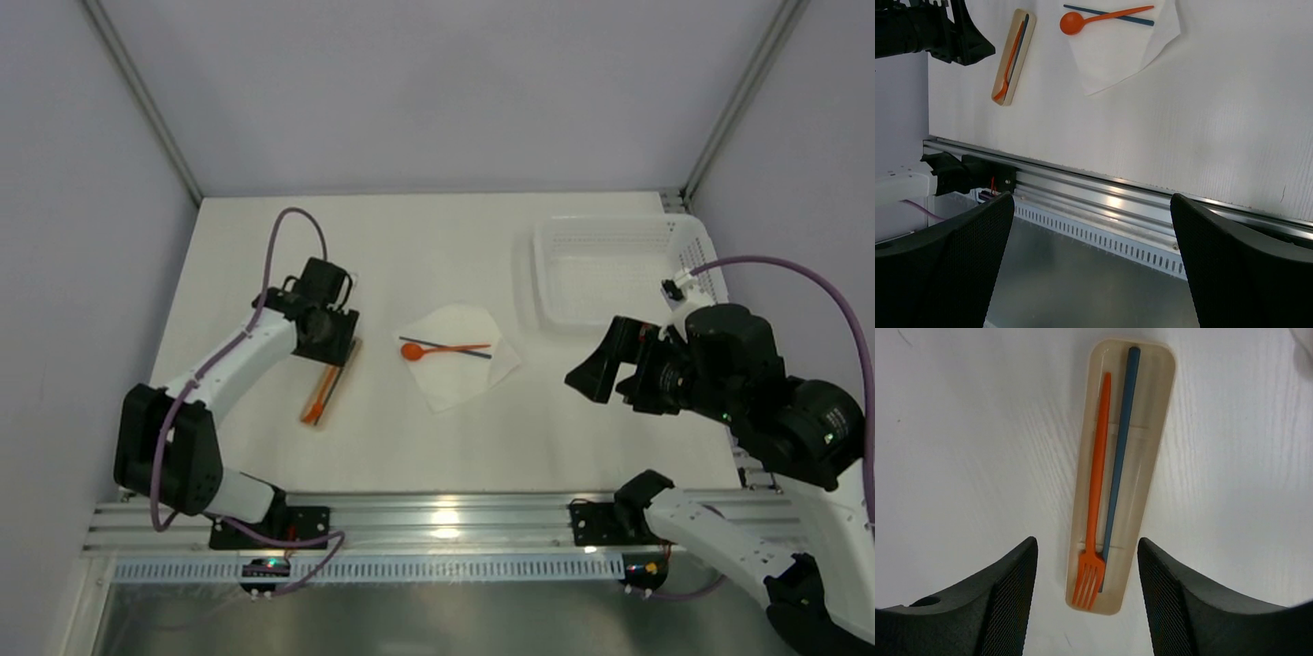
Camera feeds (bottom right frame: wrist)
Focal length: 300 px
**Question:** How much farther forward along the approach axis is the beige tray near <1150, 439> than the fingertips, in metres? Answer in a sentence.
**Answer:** To be level with the beige tray near <1150, 439>, the gripper must still advance 0.080 m.

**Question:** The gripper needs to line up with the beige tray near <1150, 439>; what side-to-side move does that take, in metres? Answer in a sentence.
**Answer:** Centering the tool tip on the beige tray near <1150, 439> calls for a sideways translation of 0.042 m right.

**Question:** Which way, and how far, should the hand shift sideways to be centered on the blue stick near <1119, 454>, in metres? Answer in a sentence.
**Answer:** In the left-right direction, the blue stick near <1119, 454> is displaced from the claw by 0.022 m right.

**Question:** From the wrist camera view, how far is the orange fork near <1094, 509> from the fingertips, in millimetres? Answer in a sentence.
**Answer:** Distance from the claw tips to the orange fork near <1094, 509> is estimated at 72 mm.

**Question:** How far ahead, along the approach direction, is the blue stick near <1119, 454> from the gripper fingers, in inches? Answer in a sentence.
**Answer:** Only counting the approach direction, the blue stick near <1119, 454> is forward of the fingertip plane by 3.0 in.

